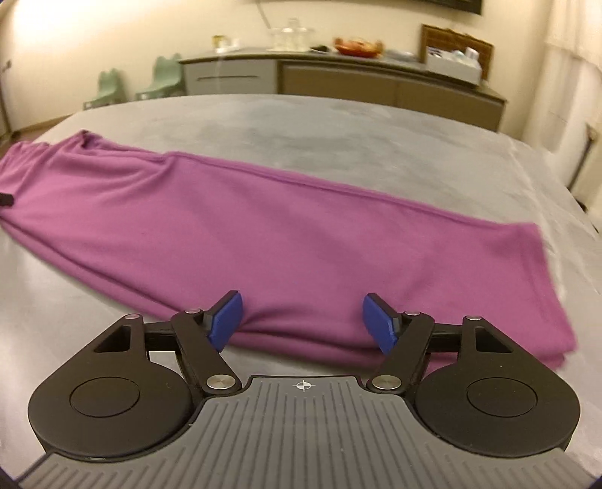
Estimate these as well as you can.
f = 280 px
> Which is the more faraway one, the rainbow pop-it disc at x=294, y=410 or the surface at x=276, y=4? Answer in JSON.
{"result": null}
